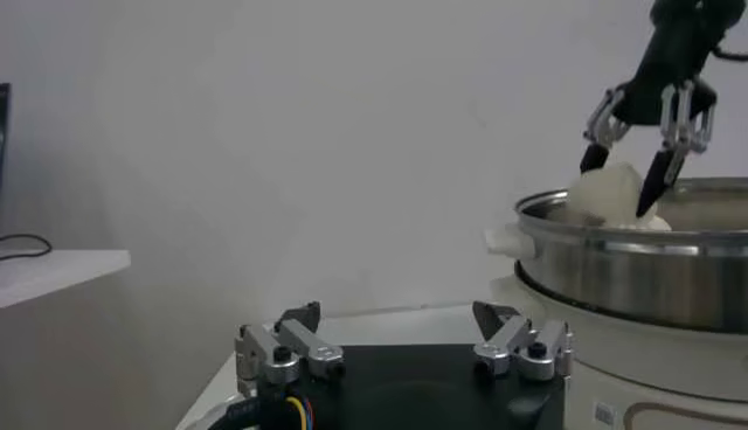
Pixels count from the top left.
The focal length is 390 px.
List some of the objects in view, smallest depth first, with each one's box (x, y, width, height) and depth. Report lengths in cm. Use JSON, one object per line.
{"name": "metal steamer basket", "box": [515, 178, 233, 155], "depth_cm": 25.6}
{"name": "white electric steamer pot", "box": [486, 178, 262, 224], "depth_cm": 27.0}

